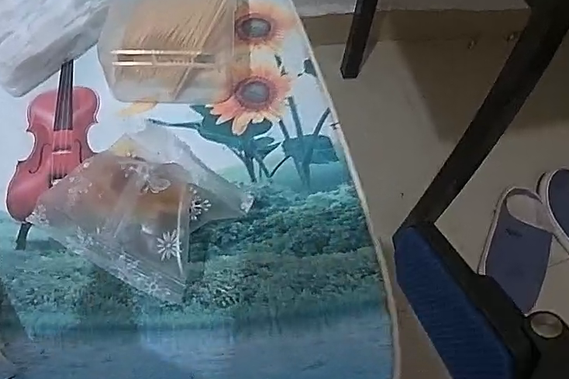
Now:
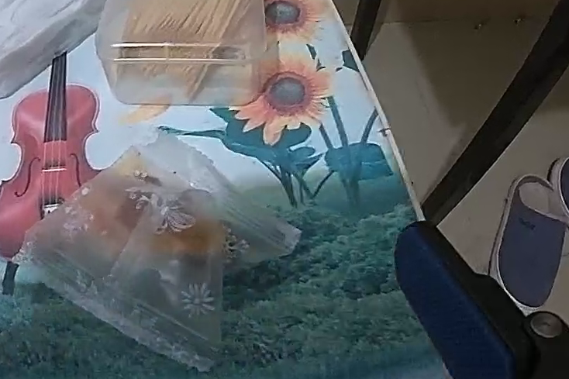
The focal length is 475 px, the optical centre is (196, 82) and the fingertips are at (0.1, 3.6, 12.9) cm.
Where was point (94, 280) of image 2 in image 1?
[90, 233]
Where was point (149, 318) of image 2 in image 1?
[132, 262]
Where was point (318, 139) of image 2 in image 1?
[277, 131]
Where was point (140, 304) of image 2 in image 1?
[126, 251]
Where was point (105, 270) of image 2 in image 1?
[99, 225]
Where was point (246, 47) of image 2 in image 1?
[221, 55]
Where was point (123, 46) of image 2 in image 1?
[120, 52]
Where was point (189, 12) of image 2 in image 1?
[176, 26]
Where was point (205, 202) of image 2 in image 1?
[179, 173]
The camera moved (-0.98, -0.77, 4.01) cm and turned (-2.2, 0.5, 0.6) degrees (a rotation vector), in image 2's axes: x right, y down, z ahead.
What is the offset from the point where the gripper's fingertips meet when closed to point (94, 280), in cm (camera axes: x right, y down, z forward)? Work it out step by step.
In image 1: (90, 233)
Lens distortion: too large to triangulate
Depth by eye ≈ 12.2 cm
Right of the camera ≈ -2.8 cm
Down from the camera ≈ 5.5 cm
From the fingertips = (right, down, depth) − fingertips = (-2.8, 5.5, 12.2) − (0.1, 3.6, 12.9) = (-2.9, 1.9, -0.7) cm
Between the fingers? maybe
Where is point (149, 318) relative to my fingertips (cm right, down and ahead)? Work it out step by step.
In image 1: (132, 262)
Lens distortion: too large to triangulate
Depth by eye ≈ 11.6 cm
Right of the camera ≈ -1.3 cm
Down from the camera ≈ 6.4 cm
From the fingertips = (right, down, depth) − fingertips = (-1.3, 6.4, 11.6) − (0.1, 3.6, 12.9) = (-1.4, 2.8, -1.3) cm
Between the fingers? no
